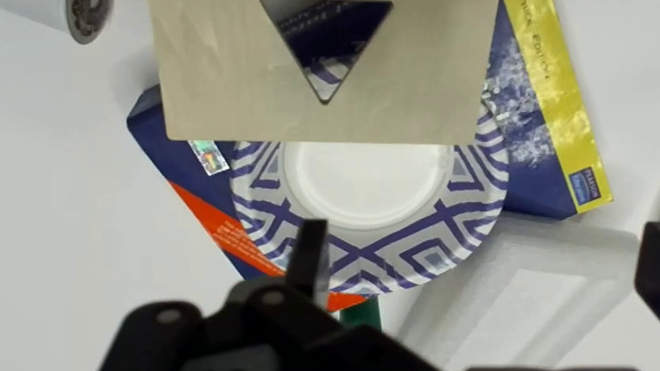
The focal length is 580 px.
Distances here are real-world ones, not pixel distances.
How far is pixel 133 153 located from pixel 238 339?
11.99 inches

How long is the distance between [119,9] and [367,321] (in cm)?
25.5

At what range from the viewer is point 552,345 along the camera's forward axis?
1.418 feet

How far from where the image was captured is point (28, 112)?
1.232 feet

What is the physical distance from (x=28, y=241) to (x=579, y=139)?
1.253 ft

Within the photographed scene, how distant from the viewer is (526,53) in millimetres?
309

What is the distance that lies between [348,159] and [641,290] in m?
0.21

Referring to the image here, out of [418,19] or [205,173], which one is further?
[205,173]

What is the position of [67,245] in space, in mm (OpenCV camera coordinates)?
(-188, 43, 433)

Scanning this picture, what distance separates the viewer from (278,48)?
0.22m

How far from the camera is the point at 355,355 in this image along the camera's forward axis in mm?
91

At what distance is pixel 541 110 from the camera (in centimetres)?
32.8

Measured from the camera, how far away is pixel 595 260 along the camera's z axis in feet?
1.19

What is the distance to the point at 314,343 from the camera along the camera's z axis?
0.10 m

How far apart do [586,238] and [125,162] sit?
306 millimetres

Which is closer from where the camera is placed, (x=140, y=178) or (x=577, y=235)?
(x=577, y=235)

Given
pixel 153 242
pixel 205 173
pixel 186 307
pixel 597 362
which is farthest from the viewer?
pixel 597 362

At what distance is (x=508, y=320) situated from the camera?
41.1 centimetres

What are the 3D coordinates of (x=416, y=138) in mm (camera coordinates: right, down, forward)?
(36, -20, 241)

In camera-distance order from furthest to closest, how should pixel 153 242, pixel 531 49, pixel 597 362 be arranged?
pixel 597 362, pixel 153 242, pixel 531 49

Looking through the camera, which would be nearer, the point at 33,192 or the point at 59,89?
the point at 59,89

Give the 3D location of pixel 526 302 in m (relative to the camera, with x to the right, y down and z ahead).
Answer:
(0.138, 0.082, 0.399)
